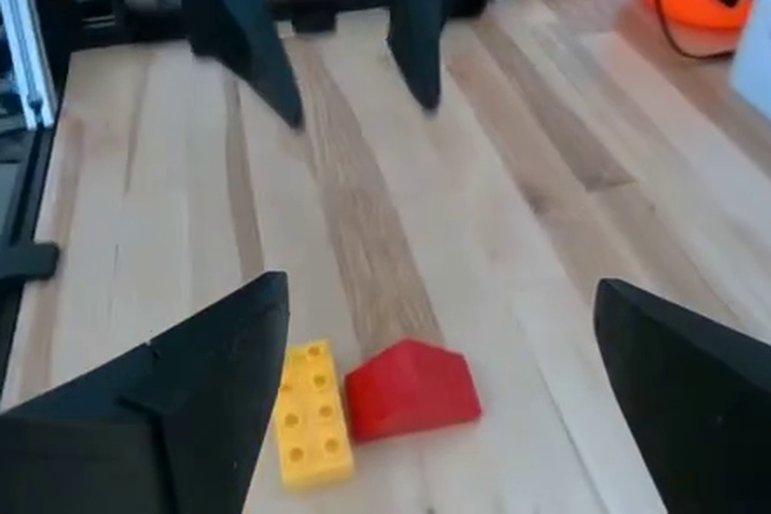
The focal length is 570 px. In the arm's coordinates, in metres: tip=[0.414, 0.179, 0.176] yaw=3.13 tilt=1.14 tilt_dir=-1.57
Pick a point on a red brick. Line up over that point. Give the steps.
Red brick: pixel (411, 383)
Spot straight below the gripper: below the picture
Gap right in the picture ≈ -0.007 m
Gap up in the picture ≈ 0.061 m
Picture right, in the arm's axes = (cos(yaw), sin(yaw)) = (cos(3.13), sin(3.13)) = (-1.000, 0.012)
Picture up, in the arm's axes = (-sin(yaw), cos(yaw)) = (-0.012, -1.000)
Move = gap right * picture right + gap up * picture up = -0.007 * (-1.000, 0.012) + 0.061 * (-0.012, -1.000) = (0.006, -0.061) m
New position = tip + move = (0.414, 0.179) + (0.006, -0.061) = (0.420, 0.118) m
Length of the move = sqrt(0.006^2 + (-0.061)^2) = 0.061 m
Lined up to begin with (within 0.02 m)? 0.061 >= 0.02, so no
